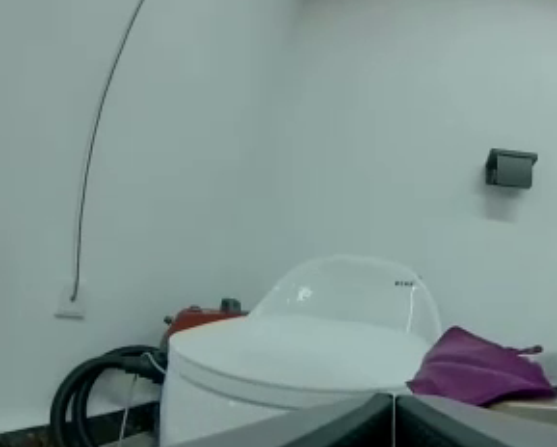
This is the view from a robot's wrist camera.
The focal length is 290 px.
Say how far the surface at column 224, row 76 is from the surface at column 130, row 241.
A) 0.724 m
B) 0.344 m
C) 0.163 m
A
Say how far the surface at column 166, row 166 is from the surface at column 477, row 139.
A) 1.131 m
B) 0.298 m
C) 0.153 m
D) 0.581 m
A
Say how far the surface at column 241, row 120 is from the surface at column 347, row 37.
A) 0.729 m
B) 0.517 m
C) 0.366 m
D) 0.260 m
A
Give the depth of the surface at column 166, row 166 relative to the camera.
A) 0.997 m
B) 0.407 m
C) 0.637 m
D) 1.560 m
A
How much further from the lens than the surface at column 130, row 241 is the surface at column 347, row 37?
A) 0.334 m
B) 0.522 m
C) 0.818 m
D) 0.213 m
B
Distance of the surface at column 224, row 76 from the lens?
A) 2.044 m
B) 1.185 m
B
Give the depth of the surface at column 477, row 139 relative to the camera.
A) 0.668 m
B) 0.952 m
B
Need depth of the surface at column 498, row 193 from the camera.
A) 0.856 m
B) 1.240 m
A
